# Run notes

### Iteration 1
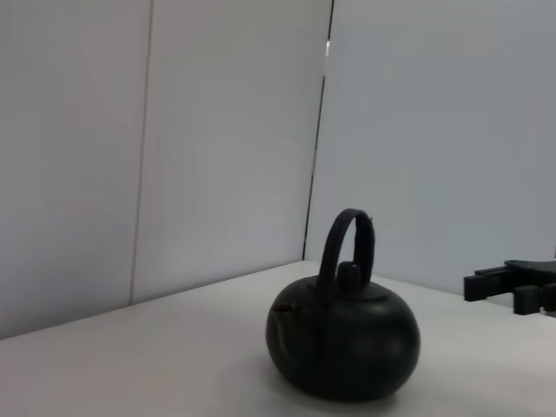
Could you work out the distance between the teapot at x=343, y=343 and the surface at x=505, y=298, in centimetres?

50.4 cm.

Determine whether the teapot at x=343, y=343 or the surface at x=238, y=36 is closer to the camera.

The teapot at x=343, y=343.

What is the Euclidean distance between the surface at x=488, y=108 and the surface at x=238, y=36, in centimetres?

39.4 cm.


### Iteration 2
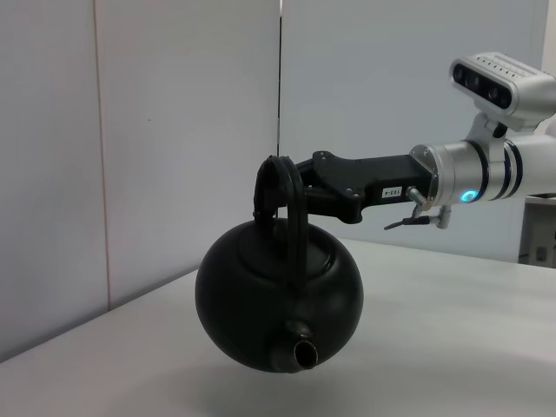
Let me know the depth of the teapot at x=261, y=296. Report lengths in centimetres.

36.0 cm.

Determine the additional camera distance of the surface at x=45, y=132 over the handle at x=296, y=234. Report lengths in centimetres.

15.2 cm.


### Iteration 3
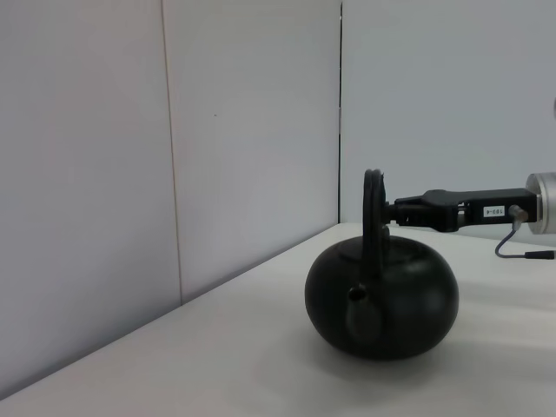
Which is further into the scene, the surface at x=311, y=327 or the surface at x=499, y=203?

The surface at x=311, y=327.

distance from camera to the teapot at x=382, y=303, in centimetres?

42.2 cm.

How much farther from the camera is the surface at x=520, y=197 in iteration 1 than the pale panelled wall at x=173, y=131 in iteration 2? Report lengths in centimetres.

12.3 cm.

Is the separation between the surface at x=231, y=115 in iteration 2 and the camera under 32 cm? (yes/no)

No.

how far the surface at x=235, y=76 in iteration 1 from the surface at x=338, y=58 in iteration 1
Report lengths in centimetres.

27.4 cm.

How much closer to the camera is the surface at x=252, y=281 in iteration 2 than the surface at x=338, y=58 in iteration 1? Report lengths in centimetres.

56.9 cm.

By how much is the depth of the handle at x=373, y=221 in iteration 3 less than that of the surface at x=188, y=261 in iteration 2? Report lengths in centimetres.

30.9 cm.

